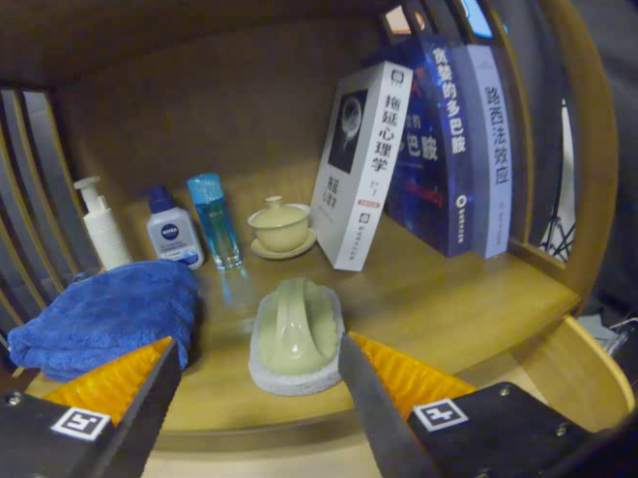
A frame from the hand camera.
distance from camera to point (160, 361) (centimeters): 11.1
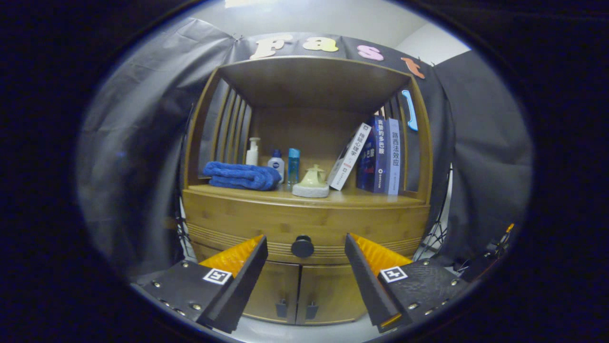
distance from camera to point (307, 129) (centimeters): 62.2
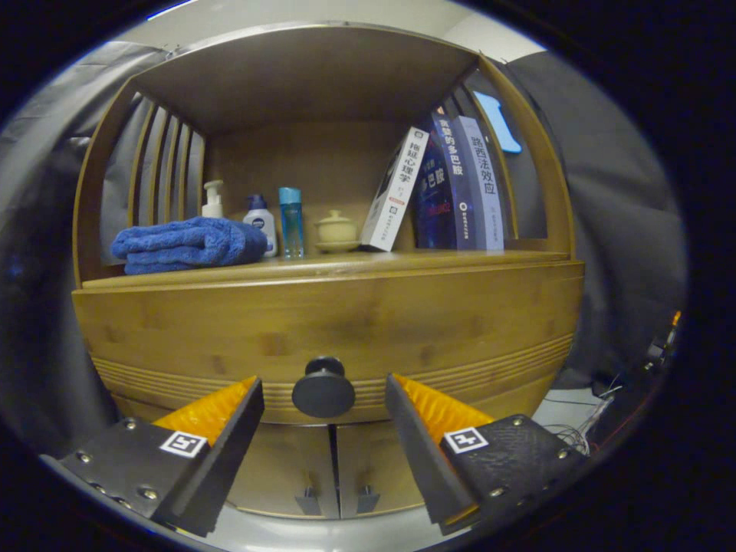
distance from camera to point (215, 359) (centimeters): 15.3
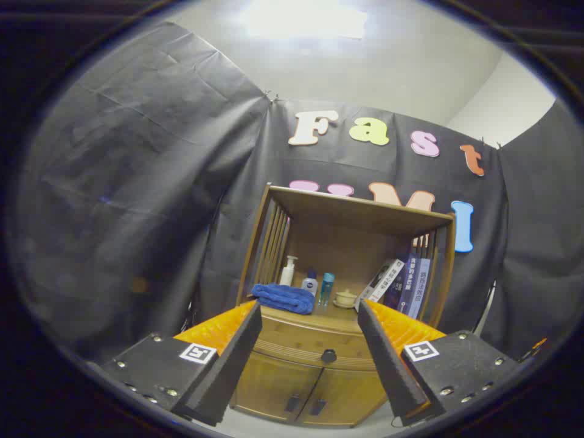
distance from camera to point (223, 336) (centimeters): 8.8
